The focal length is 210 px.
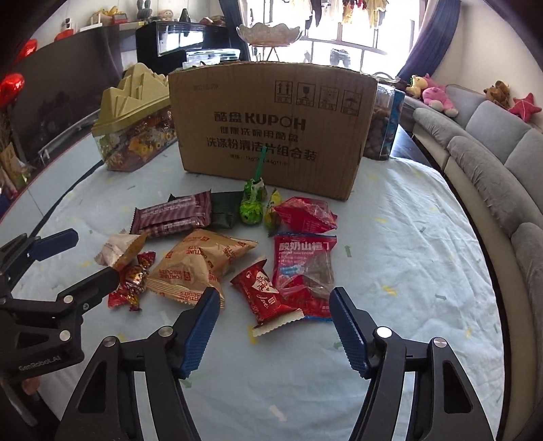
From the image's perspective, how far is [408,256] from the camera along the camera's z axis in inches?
7.42

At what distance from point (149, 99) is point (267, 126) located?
0.26 meters

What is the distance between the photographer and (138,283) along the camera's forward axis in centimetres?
14.3

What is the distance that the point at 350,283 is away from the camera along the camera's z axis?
0.553ft

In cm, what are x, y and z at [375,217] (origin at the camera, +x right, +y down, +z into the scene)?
(11.9, -1.9, 22.7)

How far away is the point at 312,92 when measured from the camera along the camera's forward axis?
158mm

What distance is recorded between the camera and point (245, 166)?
246mm

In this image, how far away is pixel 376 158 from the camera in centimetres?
32.8

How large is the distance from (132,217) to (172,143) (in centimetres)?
21.9

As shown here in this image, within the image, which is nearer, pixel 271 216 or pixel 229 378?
pixel 229 378

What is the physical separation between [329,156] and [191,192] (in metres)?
0.17

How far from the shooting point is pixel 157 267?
5.47 inches

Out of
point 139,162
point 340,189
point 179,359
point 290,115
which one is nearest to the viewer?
point 179,359

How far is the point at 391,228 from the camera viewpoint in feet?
0.71

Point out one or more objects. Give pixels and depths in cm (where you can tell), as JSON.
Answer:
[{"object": "small red pack", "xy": [266, 295], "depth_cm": 13.2}, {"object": "grey sofa", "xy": [492, 153]}, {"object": "tan biscuit pack", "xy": [200, 263], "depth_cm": 13.7}, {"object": "cardboard box", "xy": [272, 127], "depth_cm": 19.8}, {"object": "olive mountain-shaped lid", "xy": [133, 97], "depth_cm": 24.4}, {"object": "red hawthorn pack", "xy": [305, 271], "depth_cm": 16.0}]

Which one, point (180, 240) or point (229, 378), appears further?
point (180, 240)

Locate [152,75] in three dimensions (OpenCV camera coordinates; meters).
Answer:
(-0.236, -0.306, 0.265)

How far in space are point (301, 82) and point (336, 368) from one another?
23.5cm
